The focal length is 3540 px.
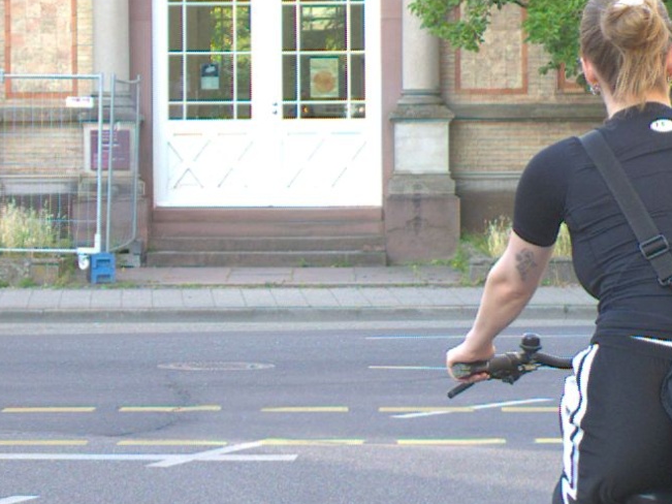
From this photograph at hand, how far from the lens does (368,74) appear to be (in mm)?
41219

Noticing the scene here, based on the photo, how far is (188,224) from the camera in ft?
133

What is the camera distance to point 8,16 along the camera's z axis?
134 feet

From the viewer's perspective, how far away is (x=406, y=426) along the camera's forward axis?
760 inches

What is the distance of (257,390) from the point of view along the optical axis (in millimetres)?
21570

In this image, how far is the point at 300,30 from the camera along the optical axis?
4113 centimetres

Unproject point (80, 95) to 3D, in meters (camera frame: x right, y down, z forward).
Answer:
(-2.95, -1.80, 40.83)

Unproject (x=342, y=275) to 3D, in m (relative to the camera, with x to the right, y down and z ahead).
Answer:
(0.07, 0.25, 37.86)

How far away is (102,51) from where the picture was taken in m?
40.8

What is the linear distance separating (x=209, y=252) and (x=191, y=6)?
302cm

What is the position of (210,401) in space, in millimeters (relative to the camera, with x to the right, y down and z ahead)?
(-739, 867, 20759)

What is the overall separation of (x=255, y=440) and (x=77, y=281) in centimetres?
1825

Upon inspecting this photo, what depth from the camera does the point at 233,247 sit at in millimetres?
40266

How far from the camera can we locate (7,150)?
134 ft
